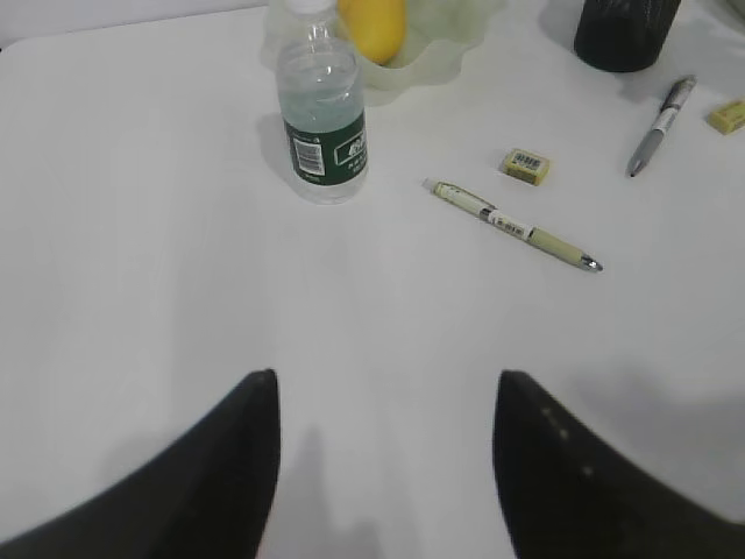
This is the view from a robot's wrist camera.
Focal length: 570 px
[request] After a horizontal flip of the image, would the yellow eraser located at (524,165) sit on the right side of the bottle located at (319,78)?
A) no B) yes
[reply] A
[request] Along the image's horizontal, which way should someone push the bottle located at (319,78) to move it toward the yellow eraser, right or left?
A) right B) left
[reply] A
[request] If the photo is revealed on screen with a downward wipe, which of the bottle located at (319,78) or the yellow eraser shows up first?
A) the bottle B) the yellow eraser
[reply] A
